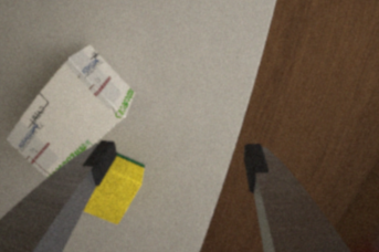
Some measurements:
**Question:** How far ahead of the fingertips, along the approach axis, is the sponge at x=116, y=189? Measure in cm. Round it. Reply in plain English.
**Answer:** Along the gripper's pointing direction, the sponge at x=116, y=189 lies ahead of the fingertips by 11 centimetres.

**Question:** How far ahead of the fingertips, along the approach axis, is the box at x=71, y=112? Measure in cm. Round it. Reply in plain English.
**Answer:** Along the gripper's pointing direction, the box at x=71, y=112 lies ahead of the fingertips by 8 centimetres.

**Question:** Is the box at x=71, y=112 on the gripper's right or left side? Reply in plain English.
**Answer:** For alignment with the box at x=71, y=112, the direction of travel is left.

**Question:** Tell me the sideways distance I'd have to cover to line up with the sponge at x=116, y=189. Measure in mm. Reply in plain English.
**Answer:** The lateral offset of the sponge at x=116, y=189 from the gripper fingertips is 91 millimetres to the left.

